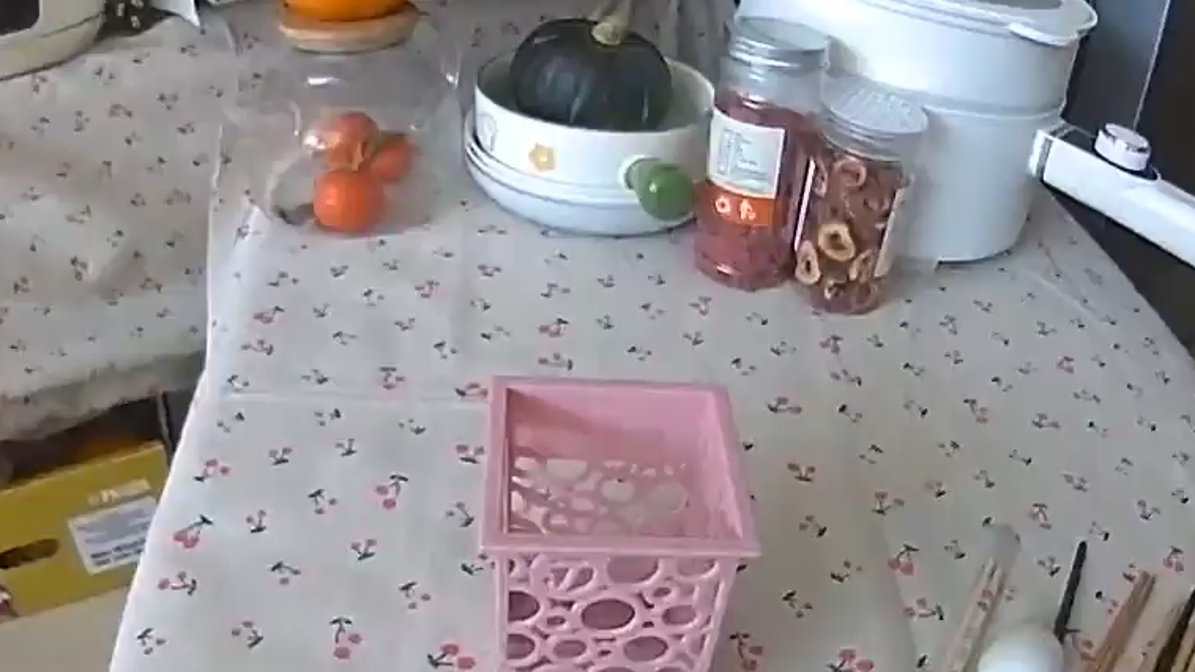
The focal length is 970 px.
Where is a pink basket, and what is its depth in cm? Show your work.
Position in the image: (629, 623)
Endpoints: (487, 556), (745, 561)
Size in the image = √((745 - 487)² + (561 - 556)²) = 258 px
True size ≈ 7.3 cm
Distance from the camera = focal length · true size / size in the image = 970 · 7.3 / 258 = 27.4 cm
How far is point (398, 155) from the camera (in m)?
0.61
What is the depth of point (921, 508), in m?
0.42
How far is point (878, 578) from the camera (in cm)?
38.9
